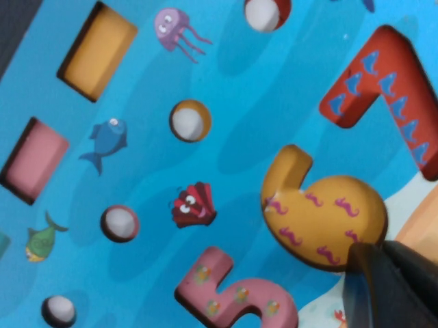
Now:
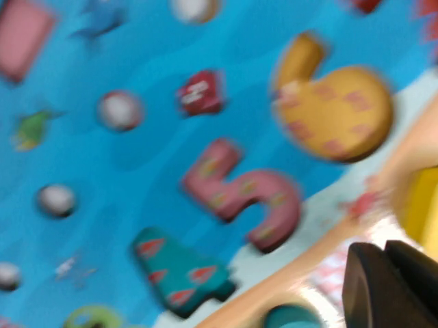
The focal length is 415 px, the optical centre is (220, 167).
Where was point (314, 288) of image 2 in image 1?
out of view
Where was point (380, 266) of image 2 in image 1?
on the gripper
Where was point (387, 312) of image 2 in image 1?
on the gripper
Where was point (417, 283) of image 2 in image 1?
on the gripper
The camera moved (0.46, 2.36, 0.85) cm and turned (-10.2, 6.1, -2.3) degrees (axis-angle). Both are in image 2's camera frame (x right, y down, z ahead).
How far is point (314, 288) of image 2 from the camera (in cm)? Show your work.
In image 1: out of view, so can't triangulate
Depth by eye ≈ 13.6 cm
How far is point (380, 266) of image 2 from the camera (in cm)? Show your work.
In image 1: it moves with the camera, so can't triangulate
Depth by eye ≈ 9.6 cm
